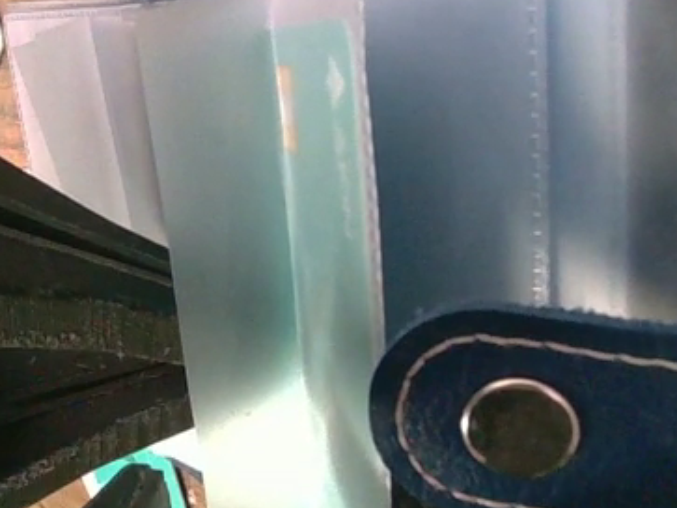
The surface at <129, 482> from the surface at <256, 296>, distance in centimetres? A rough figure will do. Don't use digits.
three centimetres
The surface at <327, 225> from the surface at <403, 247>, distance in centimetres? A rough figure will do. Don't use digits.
one centimetre
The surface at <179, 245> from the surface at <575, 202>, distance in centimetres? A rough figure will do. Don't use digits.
five centimetres
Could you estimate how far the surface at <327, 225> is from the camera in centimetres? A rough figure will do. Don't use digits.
ten centimetres
